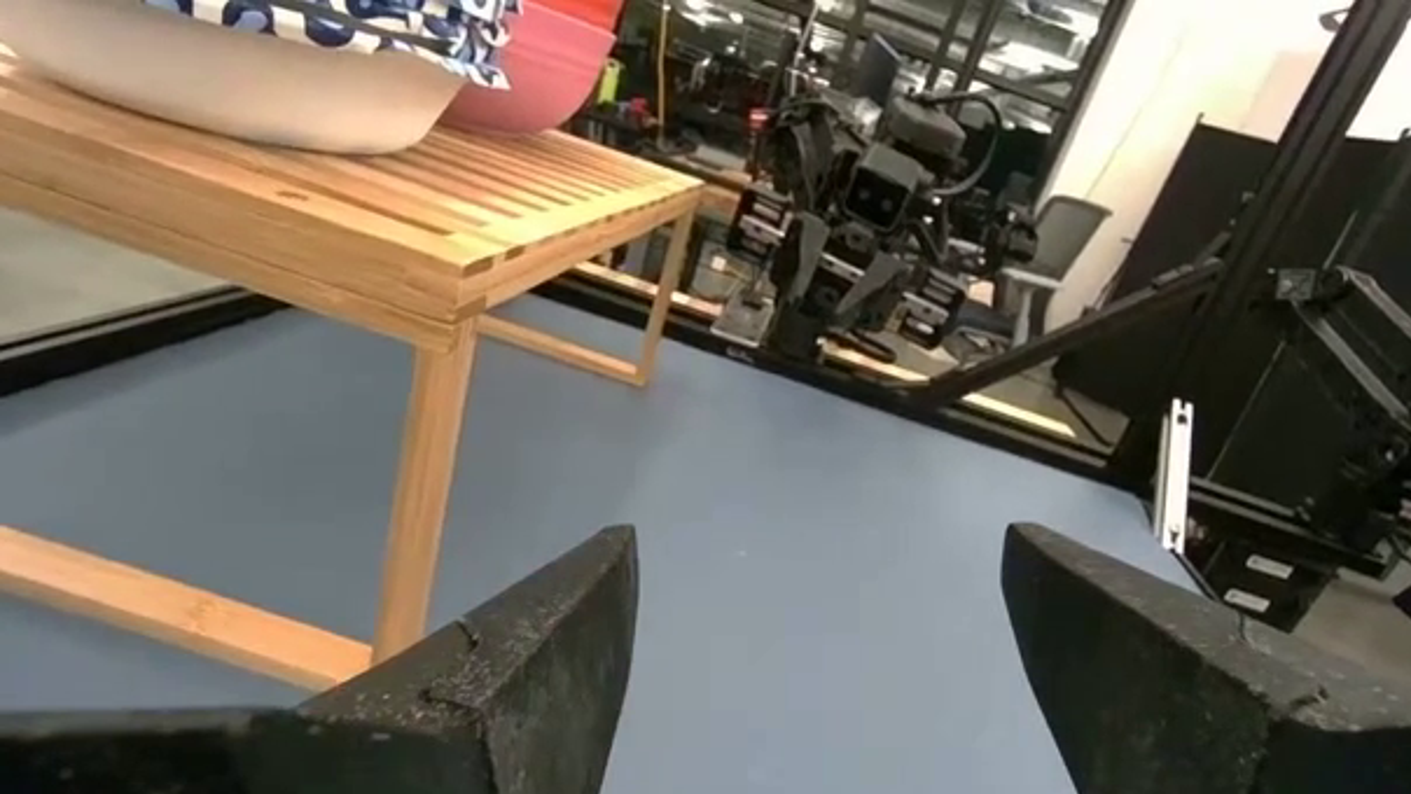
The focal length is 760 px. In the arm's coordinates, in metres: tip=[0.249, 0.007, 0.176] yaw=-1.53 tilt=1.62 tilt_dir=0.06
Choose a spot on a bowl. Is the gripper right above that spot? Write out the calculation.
Bowl: at (251, 85)
Going straight down, the gripper lands: below the picture
Offset right in the picture ~ -0.181 m
Offset up in the picture ~ 0.145 m
Picture right, in the arm's axes = (cos(yaw), sin(yaw)) = (cos(-1.53), sin(-1.53)) = (0.041, -0.999)
Picture up, in the arm's axes = (-sin(yaw), cos(yaw)) = (0.999, 0.041)
Move = offset right * picture right + offset up * picture up = -0.181 * (0.041, -0.999) + 0.145 * (0.999, 0.041) = (0.137, 0.187) m
New position = tip + move = (0.249, 0.007) + (0.137, 0.187) = (0.386, 0.194) m
Distance to move = sqrt(0.137**2 + 0.187**2) = 0.232 m
Lined up (within 0.02 m)? 0.232 >= 0.02, so no
